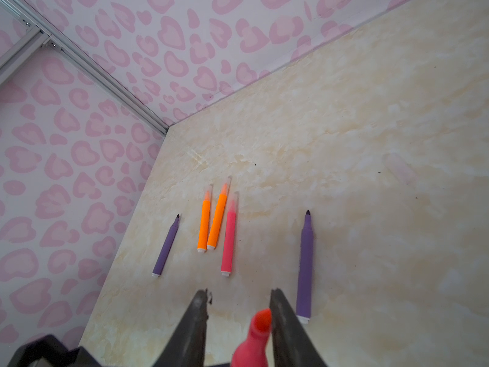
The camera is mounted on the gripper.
- With equal real widths, which would appear wider in the image: the outer purple pen at x=166, y=245 or the inner purple pen at x=306, y=264?
- The inner purple pen
- If the inner purple pen at x=306, y=264 were moved to exactly where the outer purple pen at x=166, y=245 is, would it look bigger in the photo?
- No
- If x increases rightward in the image, is the image x of the outer purple pen at x=166, y=245 minus the image x of the inner purple pen at x=306, y=264 negative or positive?
- Negative
- Suppose this picture is shown in an ordinary, unmirrored preview. Does the outer purple pen at x=166, y=245 appear on the left or right side of the inner purple pen at x=306, y=264?
- Left
